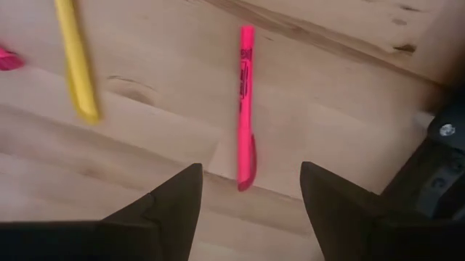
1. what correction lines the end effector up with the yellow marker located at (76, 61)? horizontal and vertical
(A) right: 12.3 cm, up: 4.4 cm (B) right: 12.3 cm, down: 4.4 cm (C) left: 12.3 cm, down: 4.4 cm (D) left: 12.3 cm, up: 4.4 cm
(D)
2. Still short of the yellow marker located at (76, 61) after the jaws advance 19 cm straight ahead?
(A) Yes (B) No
(B)
